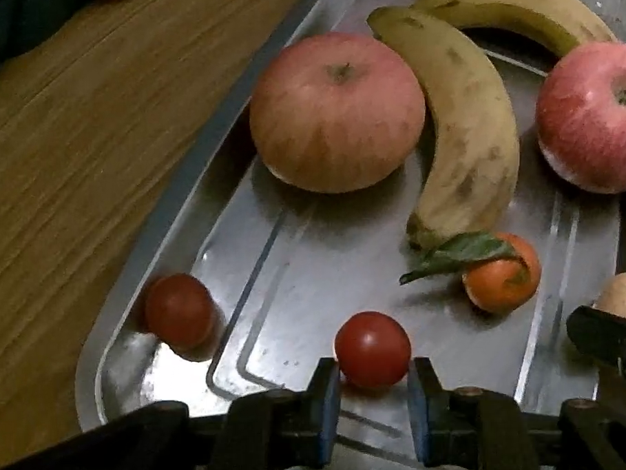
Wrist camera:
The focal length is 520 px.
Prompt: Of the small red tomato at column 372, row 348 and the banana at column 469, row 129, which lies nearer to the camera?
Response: the small red tomato

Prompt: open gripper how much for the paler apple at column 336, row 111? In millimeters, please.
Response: approximately 67 mm

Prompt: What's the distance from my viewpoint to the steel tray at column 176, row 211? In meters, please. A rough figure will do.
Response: approximately 0.19 m

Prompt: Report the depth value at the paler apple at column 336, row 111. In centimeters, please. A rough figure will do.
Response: approximately 17 cm

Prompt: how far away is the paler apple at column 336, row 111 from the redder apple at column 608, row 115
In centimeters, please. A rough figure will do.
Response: approximately 11 cm

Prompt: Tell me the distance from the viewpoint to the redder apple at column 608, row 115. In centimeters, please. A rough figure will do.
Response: approximately 19 cm

